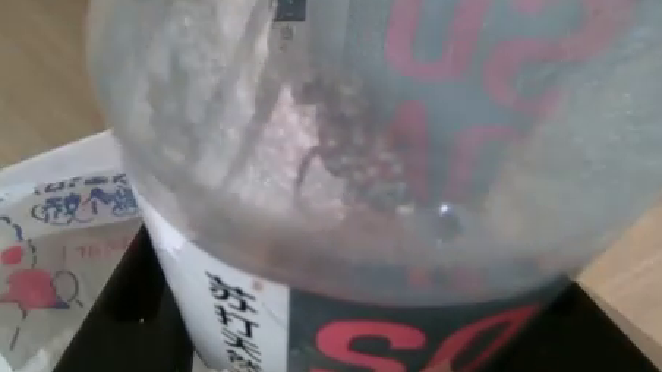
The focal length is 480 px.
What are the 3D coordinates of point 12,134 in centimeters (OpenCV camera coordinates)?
(-31.2, -5.1, 43.3)

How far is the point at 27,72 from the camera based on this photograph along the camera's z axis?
477mm

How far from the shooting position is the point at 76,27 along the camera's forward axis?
20.88 inches

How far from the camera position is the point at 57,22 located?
1.727 ft

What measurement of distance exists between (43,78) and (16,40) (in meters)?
0.066

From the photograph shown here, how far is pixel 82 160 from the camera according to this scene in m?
0.282

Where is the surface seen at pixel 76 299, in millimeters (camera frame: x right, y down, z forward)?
(-205, 92, 360)

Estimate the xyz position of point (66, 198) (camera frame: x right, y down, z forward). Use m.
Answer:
(-0.174, 0.008, 0.295)

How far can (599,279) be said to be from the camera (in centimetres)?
49.9

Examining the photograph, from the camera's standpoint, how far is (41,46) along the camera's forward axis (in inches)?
19.76

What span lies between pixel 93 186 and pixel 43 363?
0.144 meters

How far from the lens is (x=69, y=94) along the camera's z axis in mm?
478

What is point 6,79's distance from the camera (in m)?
0.465

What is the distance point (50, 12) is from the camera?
0.532 m
